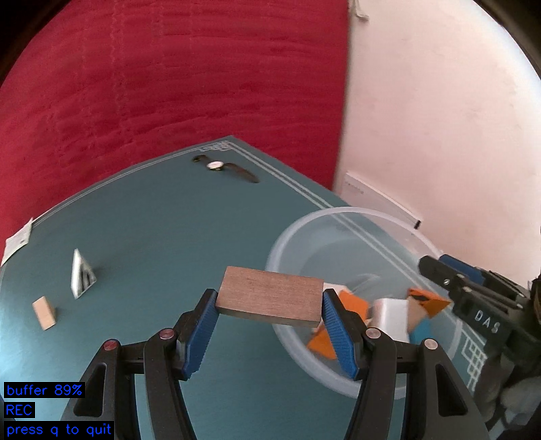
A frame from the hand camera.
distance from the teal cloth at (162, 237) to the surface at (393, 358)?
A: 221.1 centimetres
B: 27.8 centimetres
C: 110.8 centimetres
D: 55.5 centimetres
B
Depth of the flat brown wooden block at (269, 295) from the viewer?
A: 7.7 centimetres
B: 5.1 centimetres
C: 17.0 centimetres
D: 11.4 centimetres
D
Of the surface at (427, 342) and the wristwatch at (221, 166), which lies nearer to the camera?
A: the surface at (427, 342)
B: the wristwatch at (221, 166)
A
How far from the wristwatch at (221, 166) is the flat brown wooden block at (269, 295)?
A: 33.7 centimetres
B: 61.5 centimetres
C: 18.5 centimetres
A
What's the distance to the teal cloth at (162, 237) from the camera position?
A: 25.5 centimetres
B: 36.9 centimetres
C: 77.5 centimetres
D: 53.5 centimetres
A
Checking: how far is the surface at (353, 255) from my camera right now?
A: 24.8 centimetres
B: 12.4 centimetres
A
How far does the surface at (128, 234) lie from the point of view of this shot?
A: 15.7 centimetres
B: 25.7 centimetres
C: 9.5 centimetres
B
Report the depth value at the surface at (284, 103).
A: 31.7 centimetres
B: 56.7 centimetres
B
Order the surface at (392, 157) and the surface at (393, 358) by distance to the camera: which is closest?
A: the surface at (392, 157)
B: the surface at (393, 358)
B
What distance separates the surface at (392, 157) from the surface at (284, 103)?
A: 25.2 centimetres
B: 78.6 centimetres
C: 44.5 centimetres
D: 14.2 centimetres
C
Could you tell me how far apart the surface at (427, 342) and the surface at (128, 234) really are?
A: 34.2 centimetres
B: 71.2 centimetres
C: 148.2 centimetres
A
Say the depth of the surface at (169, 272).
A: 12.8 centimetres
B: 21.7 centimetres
B
